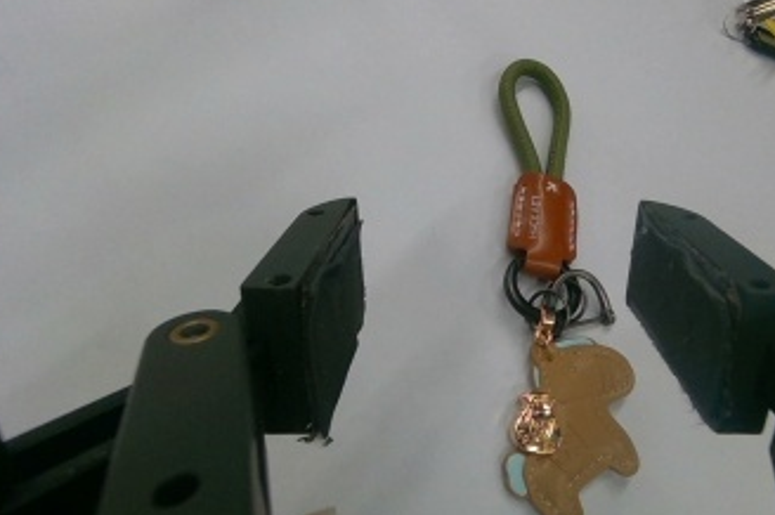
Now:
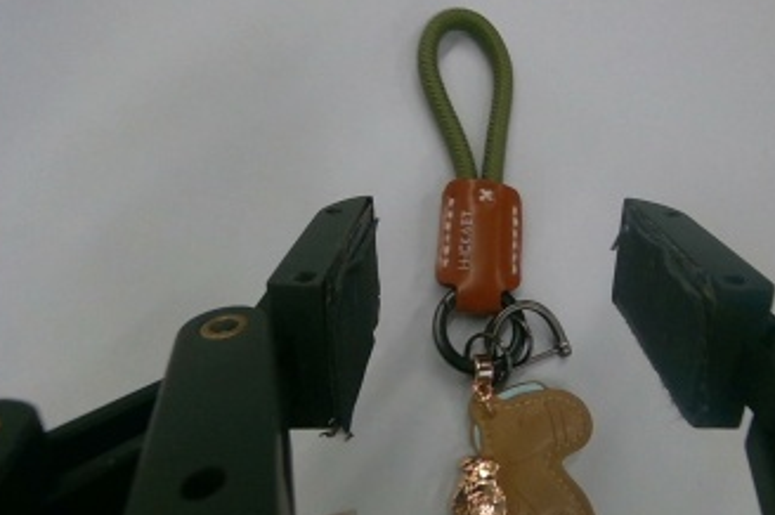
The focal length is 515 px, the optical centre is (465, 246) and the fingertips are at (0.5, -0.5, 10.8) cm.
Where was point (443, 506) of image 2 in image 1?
[503, 433]
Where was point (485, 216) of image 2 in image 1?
[550, 202]
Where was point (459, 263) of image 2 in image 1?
[529, 233]
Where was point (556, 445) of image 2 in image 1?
[603, 391]
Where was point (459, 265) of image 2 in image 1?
[529, 235]
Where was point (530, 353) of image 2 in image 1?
[582, 314]
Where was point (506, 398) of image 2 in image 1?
[562, 347]
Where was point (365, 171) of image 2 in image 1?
[447, 169]
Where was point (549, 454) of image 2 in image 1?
[597, 398]
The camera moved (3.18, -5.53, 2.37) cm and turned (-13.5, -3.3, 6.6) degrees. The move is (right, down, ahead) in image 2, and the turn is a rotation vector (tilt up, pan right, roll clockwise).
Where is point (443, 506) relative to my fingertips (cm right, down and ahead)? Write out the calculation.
Same point in image 1: (503, 433)
Lens distortion: small
Without the rotation = (503, 433) rotated by (13.5, 3.3, -6.6) degrees = (544, 298)
Shift in y = 298 − 506 = -208 px
Pixels from centre = 298 − 246 = 52 px
Depth = (focal length × move down − pixels from centre × move ahead) / shift = (515 × (-5.53) − 52 × 2.37) / (-208) = (-2847.95 − 123.24) / (-208) = -2971.19 / (-208) = 14.3 cm
Right of the camera = (x − centre x) × depth / focal length = (443 − 465) × 14.3 / 515 = -0.6 cm
Down from the camera = (y − centre y) × depth / focal length = (506 − 246) × 14.3 / 515 = 7.2 cm
Offset = (right, down, depth) − fingertips = (-0.6, 7.2, 14.3) − (0.5, -0.5, 10.8) = (-1.1, 7.7, 3.5) cm
Is that point where the fingertips would close? no
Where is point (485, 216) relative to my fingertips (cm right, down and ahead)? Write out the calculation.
Same point in image 1: (550, 202)
Lens distortion: small
Without the rotation = (550, 202) rotated by (13.5, 3.3, -6.6) degrees = (573, 62)
Shift in y = 62 − 216 = -154 px
Pixels from centre = 62 − 246 = -184 px
Depth = (focal length × move down − pixels from centre × move ahead) / shift = (515 × (-5.53) − (-184) × 2.37) / (-154) = (-2847.95 − (-436.08)) / (-154) = -2411.87 / (-154) = 15.7 cm
Right of the camera = (x − centre x) × depth / focal length = (485 − 465) × 15.7 / 515 = 0.6 cm
Down from the camera = (y − centre y) × depth / focal length = (216 − 246) × 15.7 / 515 = -0.9 cm
Offset = (right, down, depth) − fingertips = (0.6, -0.9, 15.7) − (0.5, -0.5, 10.8) = (0.1, -0.4, 4.9) cm
Is that point where the fingertips would close? no
